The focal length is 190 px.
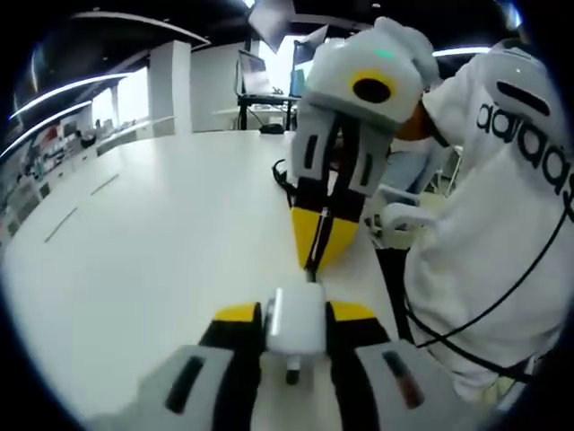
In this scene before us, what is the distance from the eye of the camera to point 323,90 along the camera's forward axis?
0.323 feet

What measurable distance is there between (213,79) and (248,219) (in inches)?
205.72

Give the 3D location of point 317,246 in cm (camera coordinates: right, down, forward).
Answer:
(2.1, 2.6, 15.0)

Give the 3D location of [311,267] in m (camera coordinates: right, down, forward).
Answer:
(0.017, 0.042, 0.148)

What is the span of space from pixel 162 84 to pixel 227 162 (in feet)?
14.589

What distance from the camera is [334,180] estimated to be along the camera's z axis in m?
0.321

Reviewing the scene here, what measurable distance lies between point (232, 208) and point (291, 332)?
184 mm

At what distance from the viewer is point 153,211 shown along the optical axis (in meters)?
0.223

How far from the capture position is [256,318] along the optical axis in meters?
0.090

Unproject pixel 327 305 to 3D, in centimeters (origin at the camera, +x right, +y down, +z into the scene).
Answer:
(2.3, 5.6, 10.5)

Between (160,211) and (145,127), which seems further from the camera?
(145,127)

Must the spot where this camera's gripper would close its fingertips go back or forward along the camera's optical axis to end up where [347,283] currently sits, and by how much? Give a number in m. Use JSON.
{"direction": "forward", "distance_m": 0.027}

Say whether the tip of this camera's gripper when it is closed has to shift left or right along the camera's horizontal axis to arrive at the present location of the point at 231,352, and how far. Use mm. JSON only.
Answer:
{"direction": "left", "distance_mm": 20}

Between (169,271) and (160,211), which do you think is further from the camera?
(160,211)

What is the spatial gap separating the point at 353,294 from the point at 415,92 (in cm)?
15.6

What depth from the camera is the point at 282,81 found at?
350.2cm

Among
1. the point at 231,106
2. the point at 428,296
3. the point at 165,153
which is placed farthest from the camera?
the point at 231,106

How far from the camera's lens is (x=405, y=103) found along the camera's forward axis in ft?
0.286

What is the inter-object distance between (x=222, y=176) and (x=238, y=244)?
179mm

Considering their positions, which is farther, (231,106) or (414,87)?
(231,106)

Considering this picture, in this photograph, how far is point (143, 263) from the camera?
14.7 cm

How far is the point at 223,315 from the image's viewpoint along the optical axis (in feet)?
0.280

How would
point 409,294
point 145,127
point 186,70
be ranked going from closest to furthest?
point 409,294 < point 145,127 < point 186,70

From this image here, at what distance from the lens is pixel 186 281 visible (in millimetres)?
141

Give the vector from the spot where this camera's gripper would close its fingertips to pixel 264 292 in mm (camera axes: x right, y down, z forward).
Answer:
(-18, 12, 17)

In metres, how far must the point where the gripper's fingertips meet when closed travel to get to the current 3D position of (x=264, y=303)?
0.027

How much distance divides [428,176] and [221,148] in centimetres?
86.6
